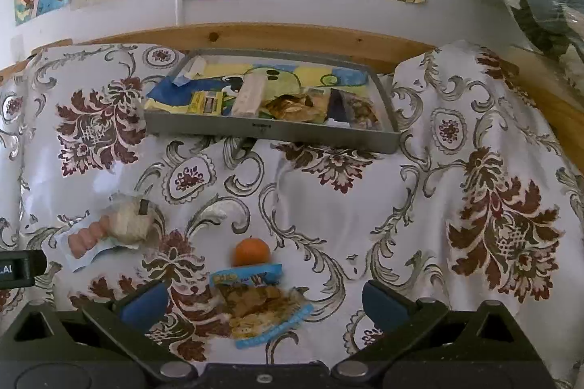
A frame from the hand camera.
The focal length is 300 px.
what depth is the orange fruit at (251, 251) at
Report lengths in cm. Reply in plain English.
Measured from the camera, the orange fruit at (251, 251) is 29.8 centimeters away.

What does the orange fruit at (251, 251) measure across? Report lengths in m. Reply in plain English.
To fit around the orange fruit at (251, 251), the fingers should spread 0.037 meters.

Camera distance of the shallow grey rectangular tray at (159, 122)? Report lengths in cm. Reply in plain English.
The range from the camera to the shallow grey rectangular tray at (159, 122) is 38.8 centimeters.

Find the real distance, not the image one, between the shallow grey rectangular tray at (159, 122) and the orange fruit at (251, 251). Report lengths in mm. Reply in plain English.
The actual distance between the shallow grey rectangular tray at (159, 122) and the orange fruit at (251, 251) is close to 228 millimeters.

